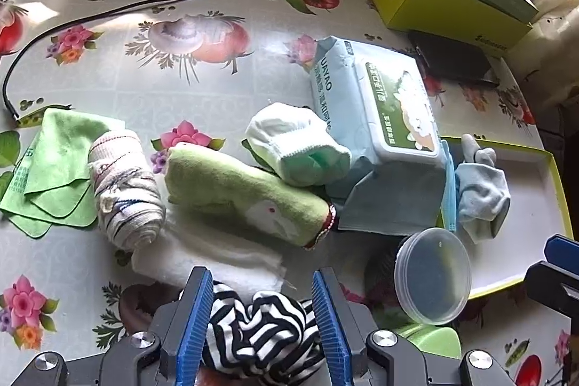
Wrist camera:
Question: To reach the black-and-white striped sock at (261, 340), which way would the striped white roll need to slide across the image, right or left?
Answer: right

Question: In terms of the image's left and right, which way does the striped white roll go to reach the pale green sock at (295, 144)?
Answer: right

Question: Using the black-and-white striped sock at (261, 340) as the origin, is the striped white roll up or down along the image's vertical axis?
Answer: up

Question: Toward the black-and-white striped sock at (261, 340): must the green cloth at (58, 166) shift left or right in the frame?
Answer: right

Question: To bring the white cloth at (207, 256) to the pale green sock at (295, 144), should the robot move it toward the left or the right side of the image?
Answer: right

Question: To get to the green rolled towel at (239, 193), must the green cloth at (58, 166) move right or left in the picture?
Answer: right

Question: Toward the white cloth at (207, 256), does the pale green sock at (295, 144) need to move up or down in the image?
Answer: down

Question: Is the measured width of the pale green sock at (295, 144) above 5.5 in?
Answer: No

